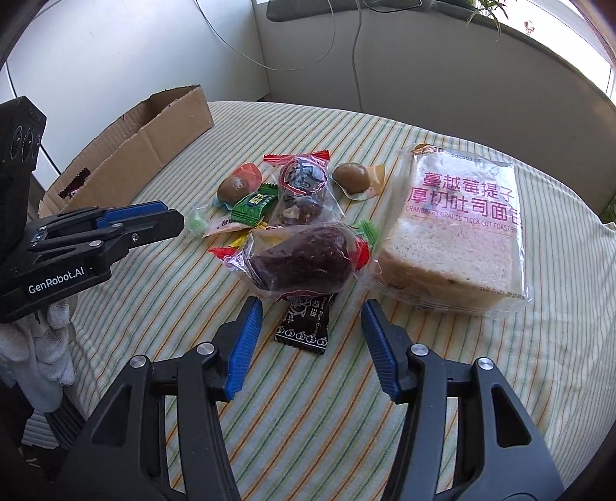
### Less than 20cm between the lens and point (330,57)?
No

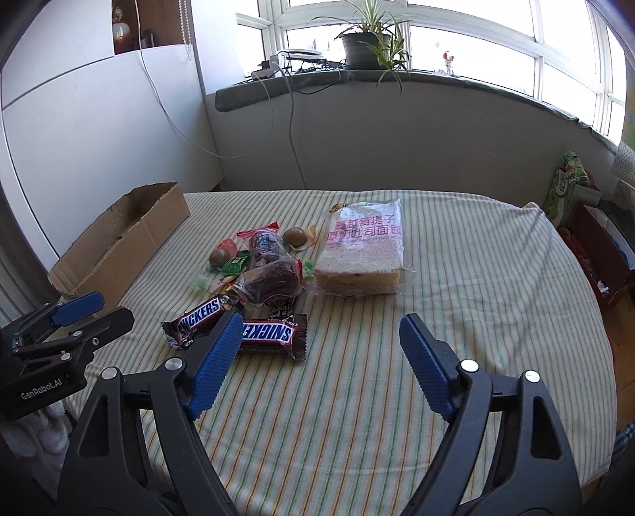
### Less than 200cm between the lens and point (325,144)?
Yes

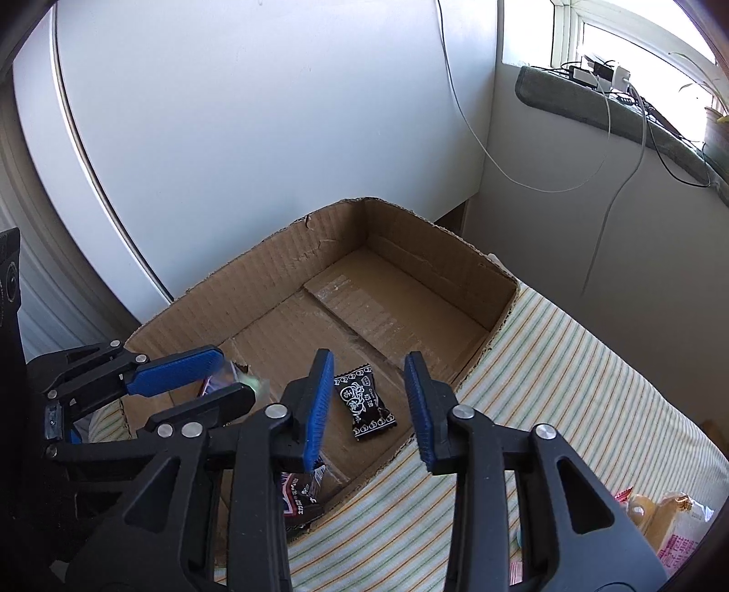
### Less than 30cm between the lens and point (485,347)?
Yes

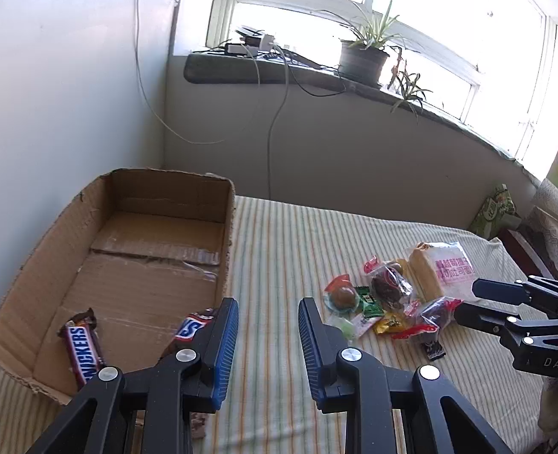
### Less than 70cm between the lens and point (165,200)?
Yes

